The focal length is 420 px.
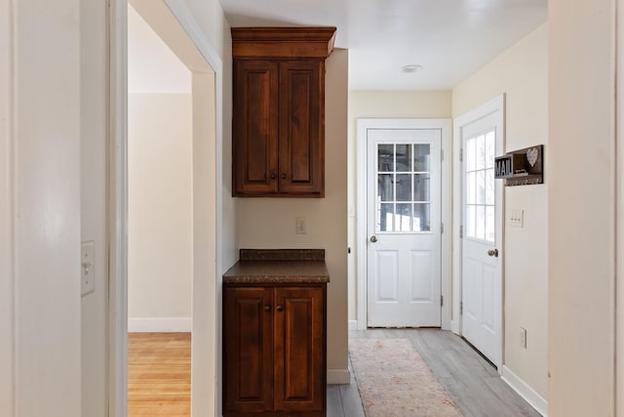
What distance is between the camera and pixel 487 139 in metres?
3.54

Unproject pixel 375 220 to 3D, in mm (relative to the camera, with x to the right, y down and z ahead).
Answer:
(658, 121, 4277)

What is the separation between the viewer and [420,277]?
4.29 m

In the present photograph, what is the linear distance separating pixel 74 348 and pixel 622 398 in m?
0.80

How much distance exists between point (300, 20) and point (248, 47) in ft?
1.29

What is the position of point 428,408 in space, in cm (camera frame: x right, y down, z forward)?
(75, 129, 268)

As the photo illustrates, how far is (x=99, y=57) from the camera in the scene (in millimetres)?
1027

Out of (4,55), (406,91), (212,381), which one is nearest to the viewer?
(4,55)

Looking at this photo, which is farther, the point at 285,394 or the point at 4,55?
the point at 285,394

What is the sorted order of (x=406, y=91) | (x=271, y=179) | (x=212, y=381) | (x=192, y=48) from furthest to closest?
(x=406, y=91) → (x=271, y=179) → (x=212, y=381) → (x=192, y=48)

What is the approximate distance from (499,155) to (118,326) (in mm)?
3061

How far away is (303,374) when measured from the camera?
2.38 m

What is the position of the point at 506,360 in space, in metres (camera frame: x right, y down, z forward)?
(1.48, 1.16, 3.15)

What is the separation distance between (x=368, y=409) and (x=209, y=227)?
1553mm

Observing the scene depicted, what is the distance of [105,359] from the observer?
1.05 metres

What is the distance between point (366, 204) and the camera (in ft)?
14.0

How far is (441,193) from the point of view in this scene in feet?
14.0

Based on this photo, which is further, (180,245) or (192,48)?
(180,245)

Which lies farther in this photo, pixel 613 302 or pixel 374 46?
pixel 374 46

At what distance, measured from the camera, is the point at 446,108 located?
4.26 m

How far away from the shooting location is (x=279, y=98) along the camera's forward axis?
9.05ft

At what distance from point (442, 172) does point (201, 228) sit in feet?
9.28

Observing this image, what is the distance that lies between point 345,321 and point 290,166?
122 centimetres
